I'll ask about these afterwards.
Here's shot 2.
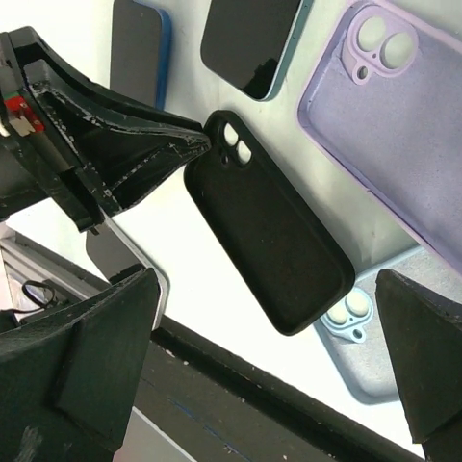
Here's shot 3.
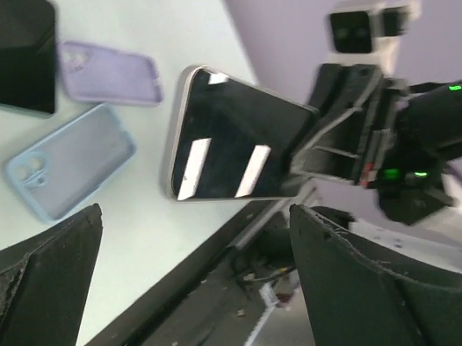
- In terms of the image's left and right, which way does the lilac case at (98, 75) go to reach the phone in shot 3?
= left
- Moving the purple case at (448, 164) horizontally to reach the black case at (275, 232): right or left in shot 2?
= left
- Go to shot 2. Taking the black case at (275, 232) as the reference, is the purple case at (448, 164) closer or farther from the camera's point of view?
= closer
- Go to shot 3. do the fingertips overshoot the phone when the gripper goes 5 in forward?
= No.
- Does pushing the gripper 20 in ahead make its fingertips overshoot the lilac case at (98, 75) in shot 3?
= Yes.
